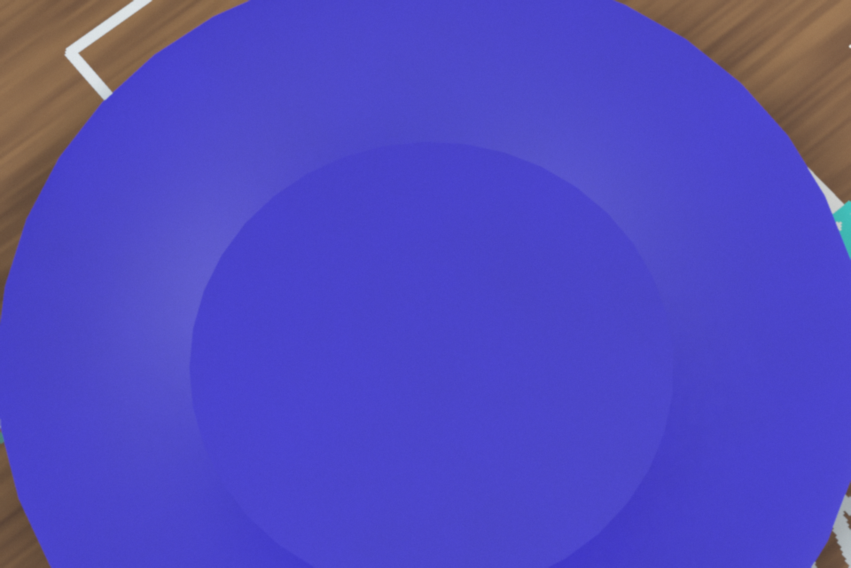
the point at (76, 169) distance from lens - 548 millimetres
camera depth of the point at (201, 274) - 549 millimetres
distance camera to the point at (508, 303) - 547 millimetres
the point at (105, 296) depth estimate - 540 millimetres
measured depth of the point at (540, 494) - 531 millimetres
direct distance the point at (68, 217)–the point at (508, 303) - 96 millimetres
